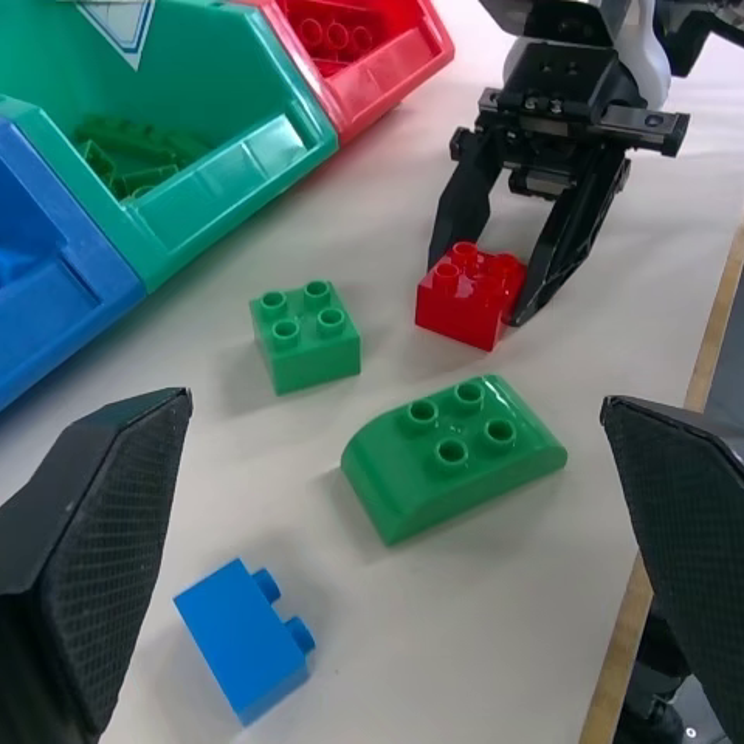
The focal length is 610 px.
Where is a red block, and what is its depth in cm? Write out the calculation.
Location: (468, 293)
Endpoints: (426, 276), (511, 308)
Size in the image = √((511 - 426)² + (308 - 276)²) = 91 px
True size ≈ 3.2 cm
Depth = focal length · true size / size in the image = 610 · 3.2 / 91 = 21.5 cm
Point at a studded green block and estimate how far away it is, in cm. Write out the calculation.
Location: (307, 334)
Endpoints: (261, 347), (352, 322)
Size in the image = √((352 - 261)² + (347 - 322)²) = 94 px
True size ≈ 3.2 cm
Depth = focal length · true size / size in the image = 610 · 3.2 / 94 = 20.8 cm
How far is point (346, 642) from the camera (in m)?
0.145
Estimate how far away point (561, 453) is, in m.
0.175
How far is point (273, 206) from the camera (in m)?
0.284
